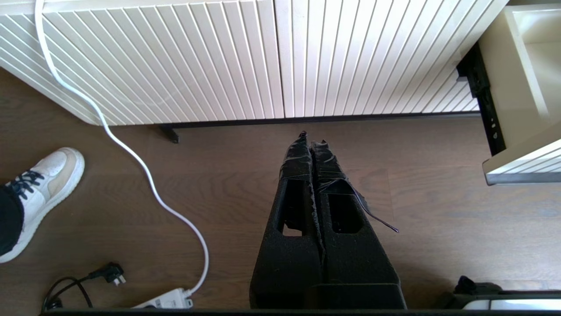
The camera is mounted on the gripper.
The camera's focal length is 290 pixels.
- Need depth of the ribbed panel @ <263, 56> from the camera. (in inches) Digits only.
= 17.5
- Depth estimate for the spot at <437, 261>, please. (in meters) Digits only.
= 0.629
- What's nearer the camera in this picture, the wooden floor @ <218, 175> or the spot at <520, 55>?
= spot at <520, 55>
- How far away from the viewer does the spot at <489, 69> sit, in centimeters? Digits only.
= 42.5
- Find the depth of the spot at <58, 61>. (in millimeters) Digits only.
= 441
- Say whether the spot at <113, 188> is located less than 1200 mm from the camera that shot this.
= yes
